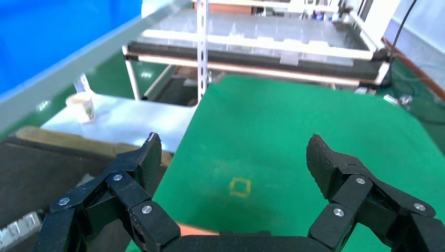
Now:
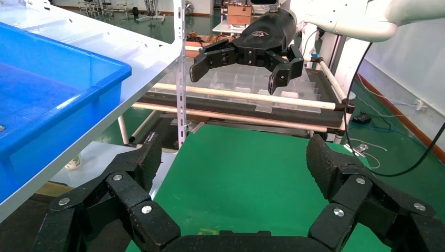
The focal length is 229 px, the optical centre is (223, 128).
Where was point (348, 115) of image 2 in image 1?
[386, 66]
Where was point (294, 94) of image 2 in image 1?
[323, 43]
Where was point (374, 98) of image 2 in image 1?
[398, 61]
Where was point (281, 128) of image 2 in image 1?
[307, 83]
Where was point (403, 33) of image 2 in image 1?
out of view
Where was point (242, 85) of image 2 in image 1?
[264, 35]
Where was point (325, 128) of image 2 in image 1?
[357, 82]
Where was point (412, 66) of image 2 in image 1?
out of view
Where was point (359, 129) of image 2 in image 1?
[379, 93]
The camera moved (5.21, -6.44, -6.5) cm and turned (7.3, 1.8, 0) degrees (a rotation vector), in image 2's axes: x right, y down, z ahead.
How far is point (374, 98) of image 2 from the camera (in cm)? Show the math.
Same point in image 1: (398, 61)
Lens distortion: small
With the camera's turn undone = (398, 61) rotated by (-7.3, -1.8, 0) degrees = (382, 93)
Disparity in x = 382 - 374 = 8 px, too small to triangulate
Depth ≈ 300.5 cm
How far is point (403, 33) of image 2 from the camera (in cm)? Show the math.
Same point in image 1: out of view, so can't triangulate
Depth ≈ 263.3 cm
